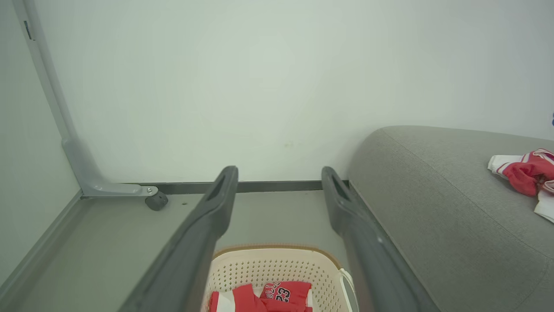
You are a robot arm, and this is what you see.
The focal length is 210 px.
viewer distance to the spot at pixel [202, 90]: 21.9 inches
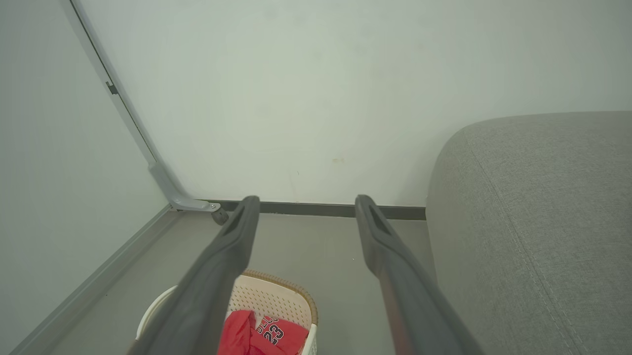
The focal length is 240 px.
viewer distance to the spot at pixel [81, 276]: 23.6 inches
